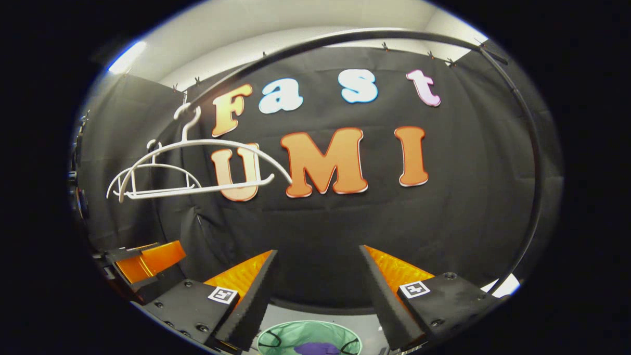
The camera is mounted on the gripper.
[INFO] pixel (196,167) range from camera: 863 mm.
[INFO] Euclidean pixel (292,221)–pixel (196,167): 711 mm.
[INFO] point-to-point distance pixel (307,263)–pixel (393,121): 968 mm.
